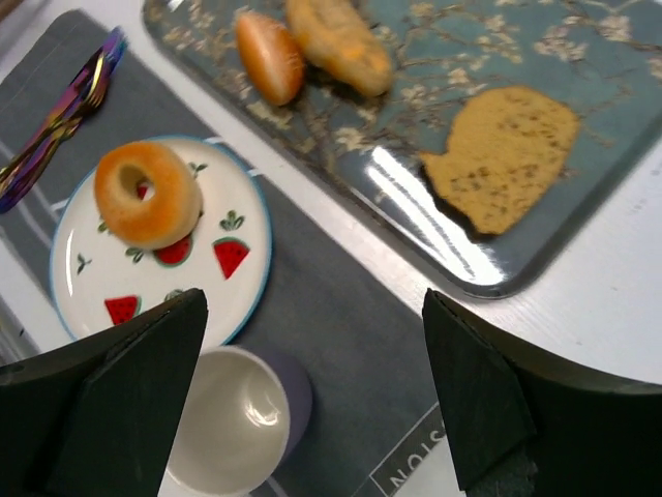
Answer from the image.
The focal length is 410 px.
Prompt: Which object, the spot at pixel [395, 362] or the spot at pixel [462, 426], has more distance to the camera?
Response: The spot at pixel [395, 362].

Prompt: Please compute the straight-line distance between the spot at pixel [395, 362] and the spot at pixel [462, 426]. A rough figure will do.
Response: 20 centimeters.

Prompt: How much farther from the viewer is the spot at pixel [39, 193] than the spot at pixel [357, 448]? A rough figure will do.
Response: 10 centimeters.

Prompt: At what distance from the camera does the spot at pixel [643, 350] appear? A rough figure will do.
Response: 28 centimeters.

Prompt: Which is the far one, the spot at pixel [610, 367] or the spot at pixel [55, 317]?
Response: The spot at pixel [55, 317].

